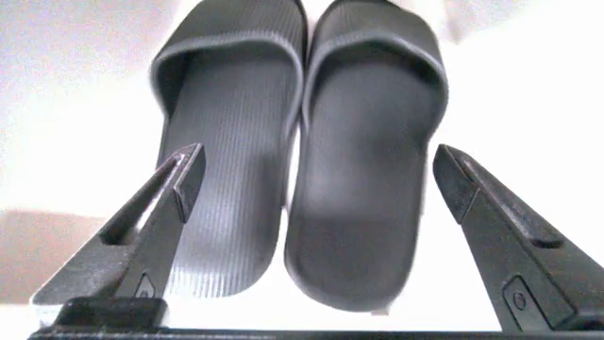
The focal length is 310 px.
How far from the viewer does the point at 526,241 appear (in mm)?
78

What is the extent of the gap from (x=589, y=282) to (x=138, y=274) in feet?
0.34

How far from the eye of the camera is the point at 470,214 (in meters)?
0.10

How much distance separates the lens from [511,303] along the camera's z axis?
0.08 m

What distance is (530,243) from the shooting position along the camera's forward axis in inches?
3.07

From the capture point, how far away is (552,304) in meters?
0.07

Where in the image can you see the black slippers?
[368, 189]

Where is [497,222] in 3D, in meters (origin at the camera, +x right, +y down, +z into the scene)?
(0.056, 0.015, 0.086)

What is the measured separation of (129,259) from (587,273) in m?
0.10

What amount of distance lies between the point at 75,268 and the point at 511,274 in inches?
4.23

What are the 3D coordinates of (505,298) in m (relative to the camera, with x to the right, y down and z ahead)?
(0.057, 0.036, 0.085)

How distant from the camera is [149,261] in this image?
79mm

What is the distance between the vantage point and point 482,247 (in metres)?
0.09

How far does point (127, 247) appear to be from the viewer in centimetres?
7.2
